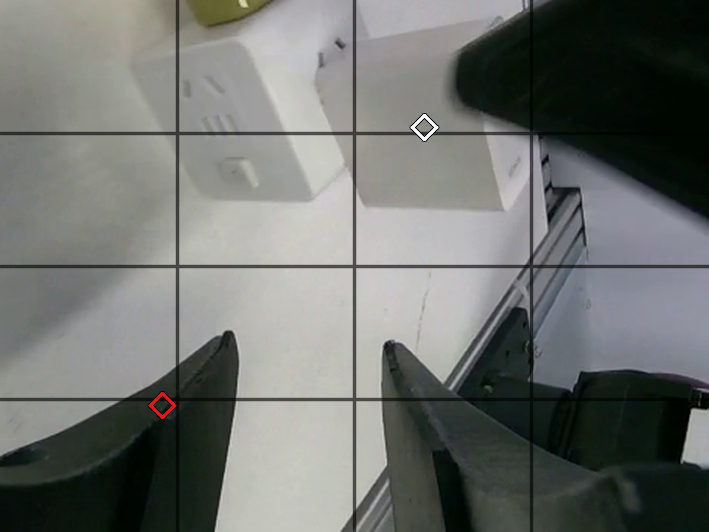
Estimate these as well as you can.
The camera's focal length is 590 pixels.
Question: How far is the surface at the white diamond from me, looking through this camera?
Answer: Around 18.6 cm.

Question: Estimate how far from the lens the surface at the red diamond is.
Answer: Around 9.6 cm.

